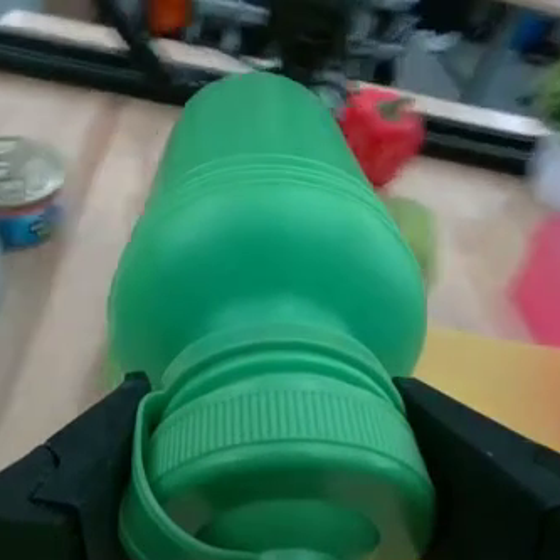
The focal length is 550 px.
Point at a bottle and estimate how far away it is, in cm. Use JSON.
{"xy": [266, 305], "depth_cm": 9.7}
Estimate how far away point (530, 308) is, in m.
0.428
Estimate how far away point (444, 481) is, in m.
0.079
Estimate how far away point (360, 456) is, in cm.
7.0
